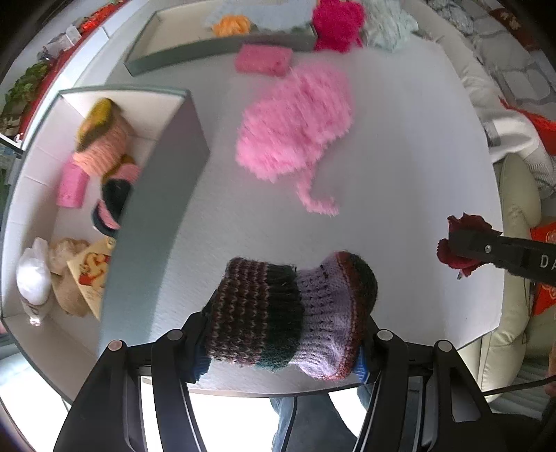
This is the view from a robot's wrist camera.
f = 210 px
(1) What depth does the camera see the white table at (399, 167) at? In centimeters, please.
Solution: 20.1 cm
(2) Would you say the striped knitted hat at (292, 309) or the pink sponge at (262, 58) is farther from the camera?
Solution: the pink sponge
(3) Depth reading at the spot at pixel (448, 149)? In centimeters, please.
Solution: 21.9 cm
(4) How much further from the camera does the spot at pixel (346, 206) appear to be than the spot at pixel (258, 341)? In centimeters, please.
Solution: 11.7 cm
